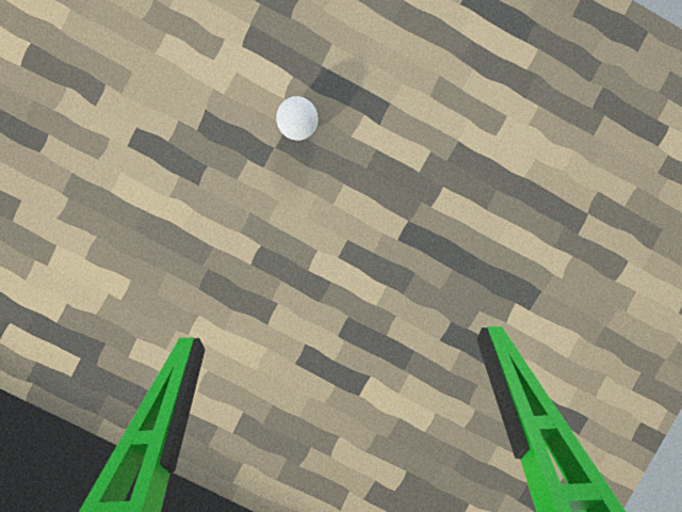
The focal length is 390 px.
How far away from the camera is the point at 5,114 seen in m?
0.296

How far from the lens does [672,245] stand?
317 millimetres

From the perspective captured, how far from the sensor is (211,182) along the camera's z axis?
0.996 feet

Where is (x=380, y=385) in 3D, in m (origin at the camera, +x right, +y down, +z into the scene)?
(0.032, 0.105, 0.317)

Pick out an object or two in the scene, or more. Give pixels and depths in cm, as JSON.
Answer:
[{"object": "ball", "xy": [296, 117], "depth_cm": 27.3}]

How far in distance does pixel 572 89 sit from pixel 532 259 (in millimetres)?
138

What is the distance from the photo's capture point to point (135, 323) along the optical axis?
30.8 cm

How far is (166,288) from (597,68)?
381 mm

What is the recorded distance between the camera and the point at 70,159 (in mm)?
300

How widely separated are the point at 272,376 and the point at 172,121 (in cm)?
21.4

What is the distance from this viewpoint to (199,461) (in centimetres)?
31.6

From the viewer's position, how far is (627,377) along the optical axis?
322 mm

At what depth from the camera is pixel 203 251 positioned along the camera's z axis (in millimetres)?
307

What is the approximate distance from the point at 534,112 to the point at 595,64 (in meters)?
0.060

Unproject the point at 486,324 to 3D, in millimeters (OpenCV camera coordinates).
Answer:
(118, 56, 316)
